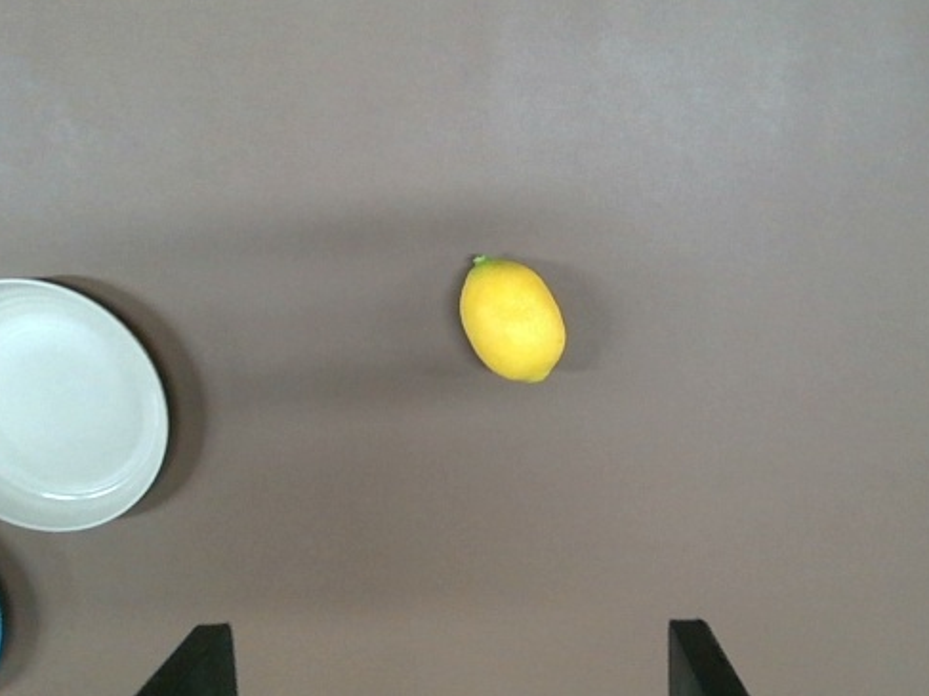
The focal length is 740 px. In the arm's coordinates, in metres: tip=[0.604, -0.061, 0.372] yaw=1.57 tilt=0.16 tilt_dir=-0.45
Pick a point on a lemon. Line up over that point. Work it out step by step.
Lemon: at (512, 321)
Where the gripper would land: (514, 329)
Offset right in the picture ~ -0.001 m
Offset up in the picture ~ 0.005 m
Picture right, in the arm's axes = (cos(yaw), sin(yaw)) = (cos(1.57), sin(1.57)) = (0.001, 1.000)
Picture up, in the arm's axes = (-sin(yaw), cos(yaw)) = (-1.000, 0.001)
Move = offset right * picture right + offset up * picture up = -0.001 * (0.001, 1.000) + 0.005 * (-1.000, 0.001) = (-0.005, -0.001) m
Goal = tip + move = (0.604, -0.061) + (-0.005, -0.001) = (0.599, -0.062) m
Length of the move = sqrt((-0.005)**2 + (-0.001)**2) = 0.005 m
Lined up before the move (within 0.02 m)? 0.005 < 0.02, so yes
